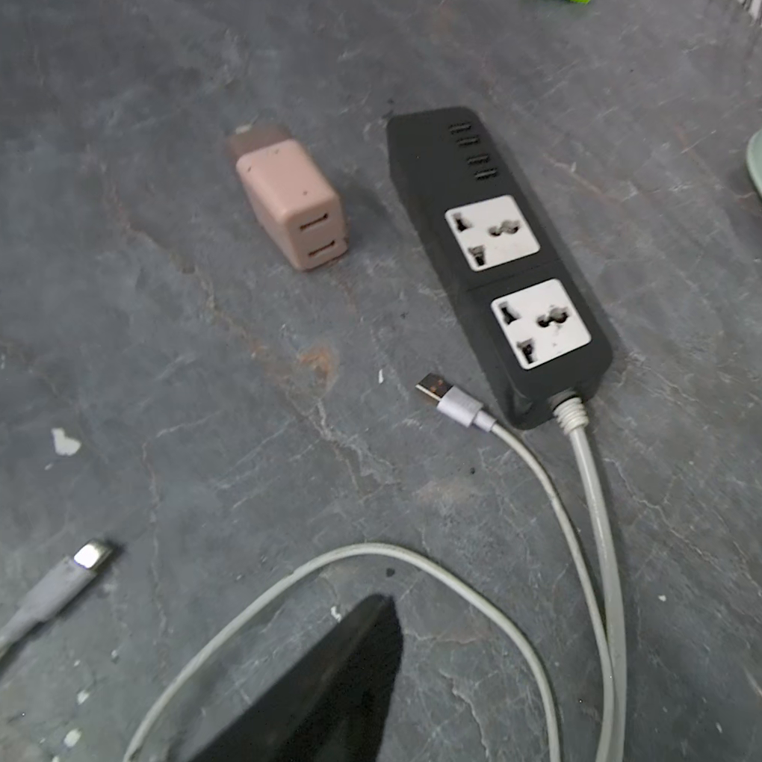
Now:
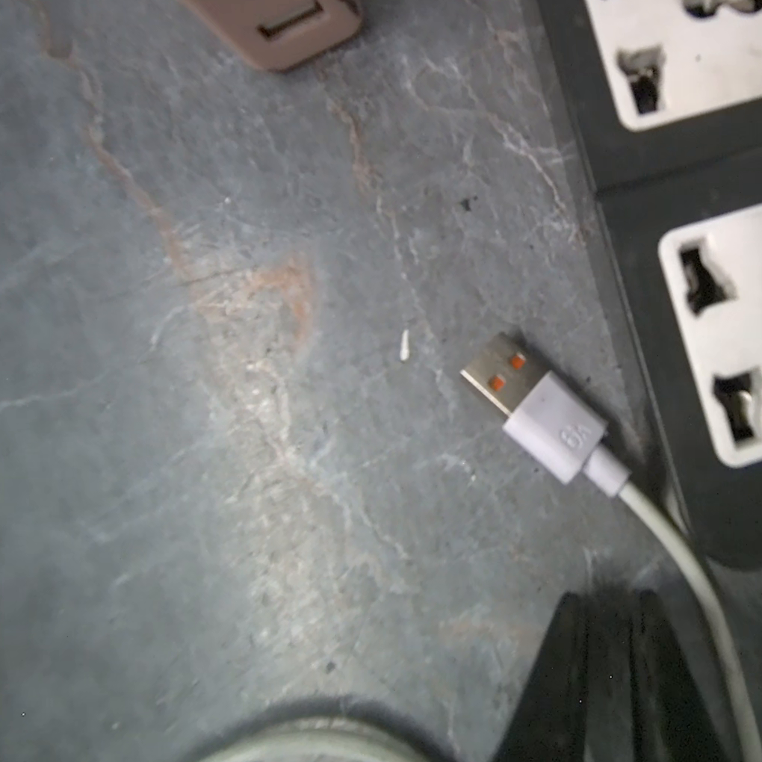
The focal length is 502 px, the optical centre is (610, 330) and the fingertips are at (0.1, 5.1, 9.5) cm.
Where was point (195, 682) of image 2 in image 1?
[284, 546]
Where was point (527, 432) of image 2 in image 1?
[447, 406]
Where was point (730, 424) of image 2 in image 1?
[525, 356]
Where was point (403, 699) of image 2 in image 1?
[397, 532]
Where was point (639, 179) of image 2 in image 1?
[481, 285]
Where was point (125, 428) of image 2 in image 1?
[235, 432]
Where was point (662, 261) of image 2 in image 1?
[493, 310]
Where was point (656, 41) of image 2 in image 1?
[481, 244]
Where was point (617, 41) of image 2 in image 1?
[467, 245]
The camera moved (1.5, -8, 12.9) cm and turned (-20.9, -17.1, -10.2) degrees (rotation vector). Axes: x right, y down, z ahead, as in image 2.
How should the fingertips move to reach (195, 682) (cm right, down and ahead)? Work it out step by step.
Same point in image 1: (284, 546)
Lens distortion: small
Corrected for the turn = (284, 546) rotated by (20.9, 17.1, 10.2) degrees = (468, 300)
Shift in y = 300 - 682 = -382 px
Pixels from centre = 300 - 330 = -30 px
Depth = (focal length * move down - pixels from centre * move ahead) / shift = (502 * (-8) - (-30) * 12.9) / (-382) = (-4016 - (-387)) / (-382) = -3629 / (-382) = 9.5 cm
Right of the camera ≈ -7.9 cm
Down from the camera ≈ 6.2 cm
Offset = (right, down, depth) - fingertips = (-7.9, 6.2, 9.5) - (0.1, 5.1, 9.5) = (-8.0, 1.1, 0.0) cm
Between the fingers? no
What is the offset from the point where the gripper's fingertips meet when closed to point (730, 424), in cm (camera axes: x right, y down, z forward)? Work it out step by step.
Same point in image 1: (525, 356)
Lens distortion: small
Corrected for the turn = (525, 356) rotated by (20.9, 17.1, 10.2) degrees = (690, 165)
Shift in y = 165 - 424 = -259 px
Pixels from centre = 165 - 330 = -165 px
Depth = (focal length * move down - pixels from centre * move ahead) / shift = (502 * (-8) - (-165) * 12.9) / (-259) = (-4016 - (-2128.5)) / (-259) = -1887.5 / (-259) = 7.3 cm
Right of the camera = (x - centre x) * depth / focal length = (730 - 610) * 7.3 / 502 = 1.7 cm
Down from the camera = (y - centre y) * depth / focal length = (424 - 330) * 7.3 / 502 = 1.4 cm
Offset = (right, down, depth) - fingertips = (1.7, 1.4, 7.3) - (0.1, 5.1, 9.5) = (1.6, -3.7, -2.2) cm
Between the fingers? no
